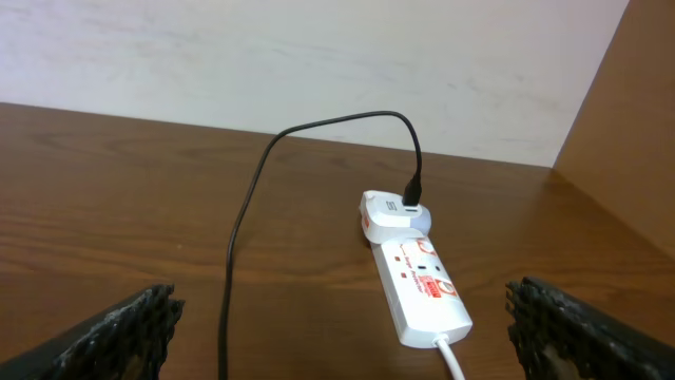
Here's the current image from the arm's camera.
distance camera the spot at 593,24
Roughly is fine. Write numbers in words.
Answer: fifty-seven centimetres
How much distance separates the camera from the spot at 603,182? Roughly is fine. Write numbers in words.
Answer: fifty-nine centimetres
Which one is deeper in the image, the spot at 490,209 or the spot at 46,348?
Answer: the spot at 490,209
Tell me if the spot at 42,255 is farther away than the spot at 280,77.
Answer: no
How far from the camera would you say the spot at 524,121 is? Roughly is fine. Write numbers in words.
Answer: sixty-five centimetres
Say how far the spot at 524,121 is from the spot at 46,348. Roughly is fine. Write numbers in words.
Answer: seventy-four centimetres
